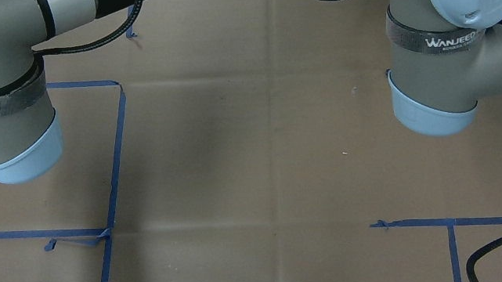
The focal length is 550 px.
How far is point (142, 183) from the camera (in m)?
0.826
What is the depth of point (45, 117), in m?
0.488
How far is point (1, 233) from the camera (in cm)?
80.3
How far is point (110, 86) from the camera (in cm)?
89.6
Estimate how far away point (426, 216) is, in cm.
77.9
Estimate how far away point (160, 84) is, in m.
0.892
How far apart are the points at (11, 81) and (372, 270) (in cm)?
53.7
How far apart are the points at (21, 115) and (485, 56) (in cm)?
39.1
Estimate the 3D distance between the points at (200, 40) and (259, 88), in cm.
13.6
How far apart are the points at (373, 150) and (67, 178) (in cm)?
46.6
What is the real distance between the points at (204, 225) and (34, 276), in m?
0.248
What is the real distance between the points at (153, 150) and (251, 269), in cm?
23.1
